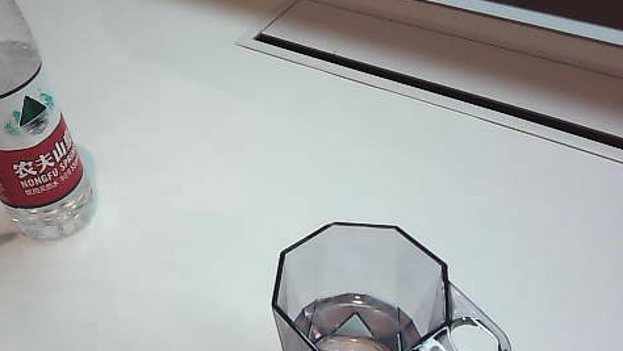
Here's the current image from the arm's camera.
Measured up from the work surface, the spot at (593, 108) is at 0.00 m.
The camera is 0.32 m above the work surface.
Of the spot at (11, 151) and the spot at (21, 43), the spot at (21, 43) is higher.
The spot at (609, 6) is 0.04 m above the work surface.
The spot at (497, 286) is 0.00 m above the work surface.
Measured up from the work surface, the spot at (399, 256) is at 0.09 m.
